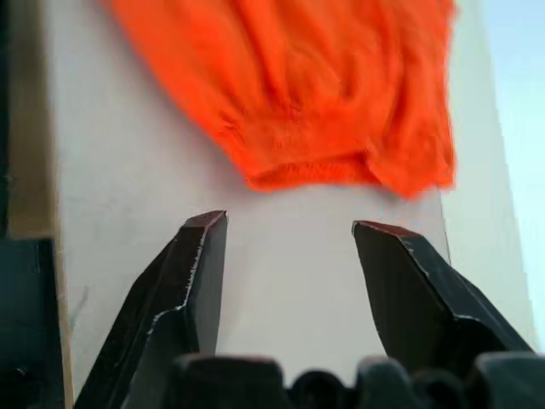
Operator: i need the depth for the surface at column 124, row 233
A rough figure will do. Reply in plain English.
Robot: The depth of the surface at column 124, row 233 is 5 in.
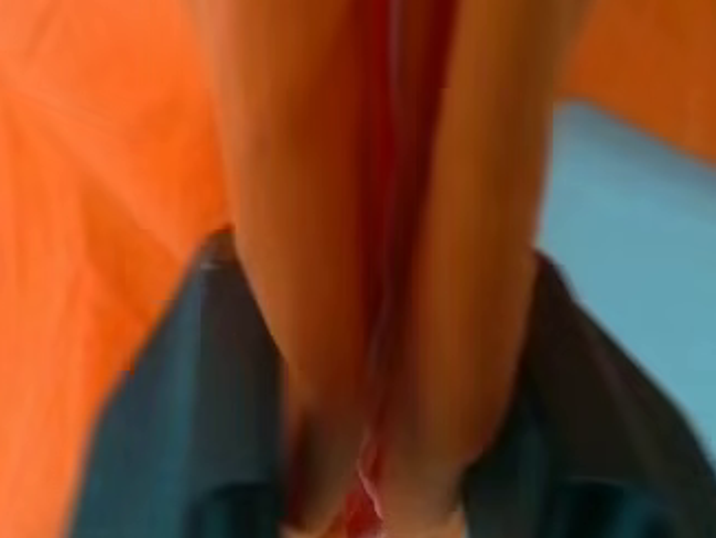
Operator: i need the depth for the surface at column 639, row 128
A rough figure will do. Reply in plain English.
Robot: The depth of the surface at column 639, row 128 is 6 in.
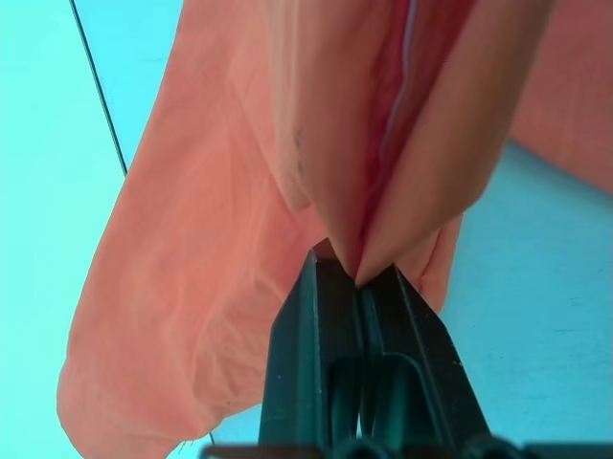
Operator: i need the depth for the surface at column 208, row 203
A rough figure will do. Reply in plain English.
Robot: The depth of the surface at column 208, row 203 is 6 in.
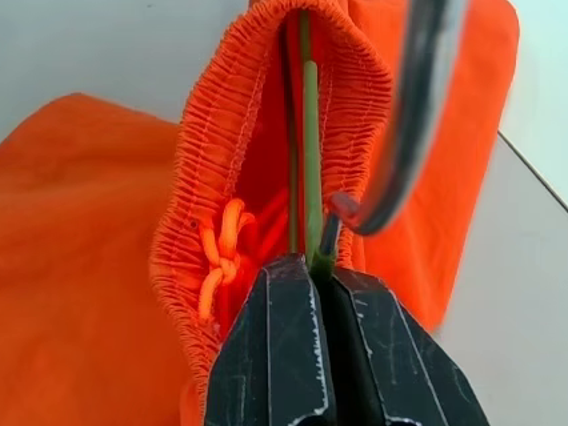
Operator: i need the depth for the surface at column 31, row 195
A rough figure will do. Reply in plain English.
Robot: The depth of the surface at column 31, row 195 is 10 in.
